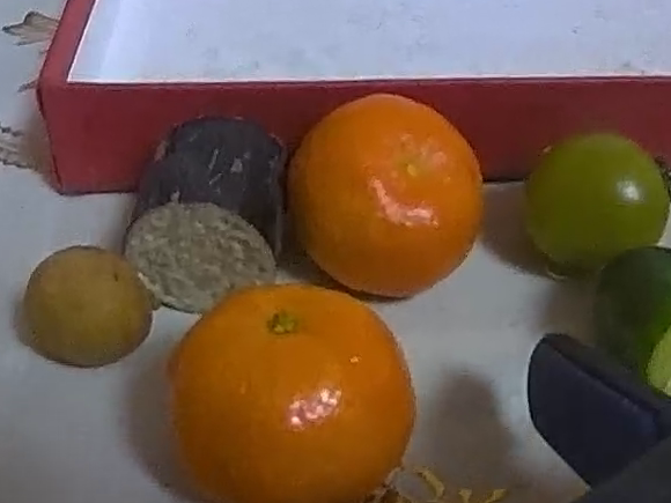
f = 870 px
If every pixel's x is replaced by the image width minus x, which side of the small tan fruit located at (86,308) does the green round fruit located at (601,198) land on, right or left?
left

Would it be a mistake to describe the green round fruit located at (601,198) as being to the left of the small tan fruit located at (86,308) in this photo?
yes

